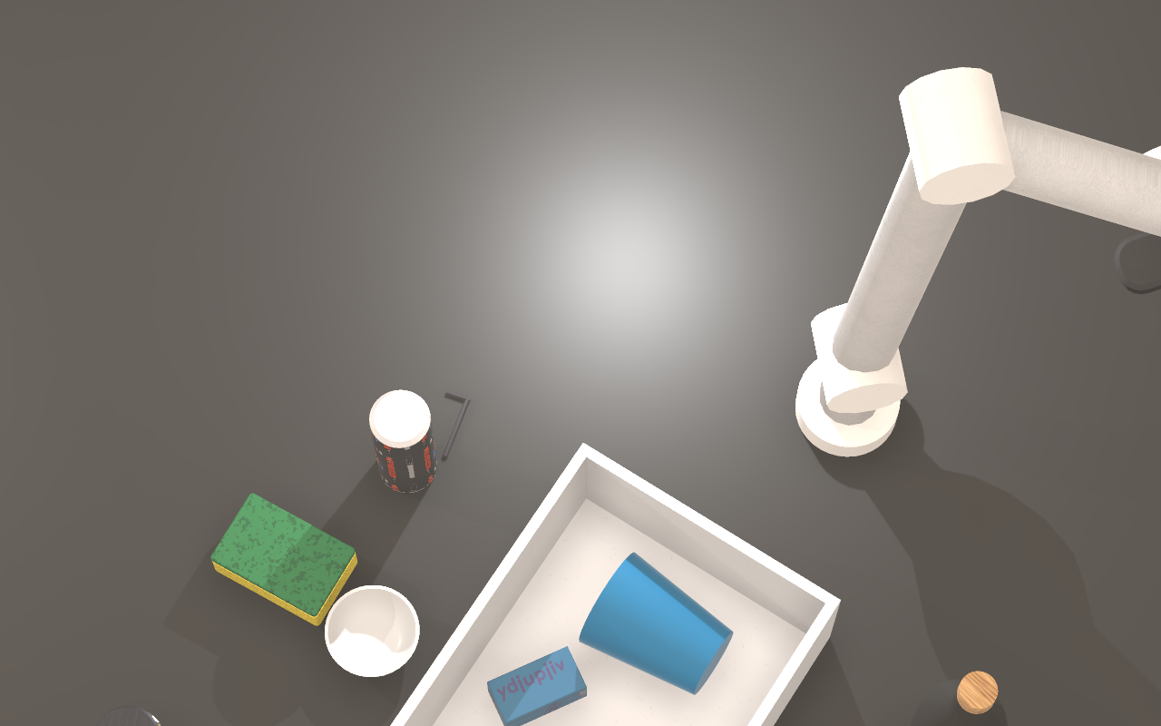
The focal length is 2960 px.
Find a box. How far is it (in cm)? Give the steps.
Position in the image: (537, 688)
Endpoints: (495, 707), (578, 670)
Size in the image = sqrt((578 - 495)^2 + (707 - 670)^2) = 91 px
Physical size: about 7.9 cm
Depth = focal length * physical size / size in the image = 2960 * 7.9 / 91 = 257.0 cm
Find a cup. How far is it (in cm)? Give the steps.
Position in the image: (655, 627)
Endpoints: (601, 593), (717, 663)
Size in the image = sqrt((717 - 601)^2 + (663 - 593)^2) = 135 px
Physical size: about 11.5 cm
Depth = focal length * physical size / size in the image = 2960 * 11.5 / 135 = 252.1 cm
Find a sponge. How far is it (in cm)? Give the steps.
Position in the image: (284, 559)
Endpoints: (228, 528), (340, 590)
Size in the image = sqrt((340 - 228)^2 + (590 - 528)^2) = 128 px
Physical size: about 11.4 cm
Depth = focal length * physical size / size in the image = 2960 * 11.4 / 128 = 263.6 cm
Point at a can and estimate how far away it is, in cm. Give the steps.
Position in the image: (404, 441)
Endpoints: (374, 445), (432, 437)
Size in the image = sqrt((432 - 374)^2 + (445 - 437)^2) = 59 px
Physical size: about 5.1 cm
Depth = focal length * physical size / size in the image = 2960 * 5.1 / 59 = 255.9 cm
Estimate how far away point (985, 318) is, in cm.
272.5
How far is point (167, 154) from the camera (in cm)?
278.4
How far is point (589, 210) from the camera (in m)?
2.764
